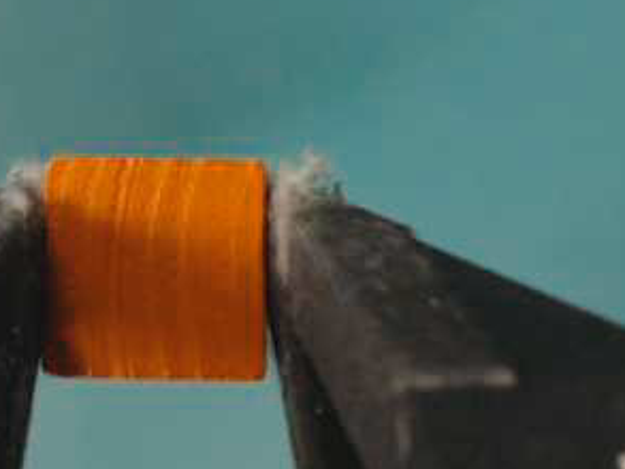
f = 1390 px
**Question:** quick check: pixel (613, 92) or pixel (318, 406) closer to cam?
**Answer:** pixel (318, 406)

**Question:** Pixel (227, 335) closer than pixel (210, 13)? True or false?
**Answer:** true

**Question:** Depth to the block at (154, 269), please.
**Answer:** 13.8 centimeters

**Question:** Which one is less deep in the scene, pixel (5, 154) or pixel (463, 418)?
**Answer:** pixel (463, 418)

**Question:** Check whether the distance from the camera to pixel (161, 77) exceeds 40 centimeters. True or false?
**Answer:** false

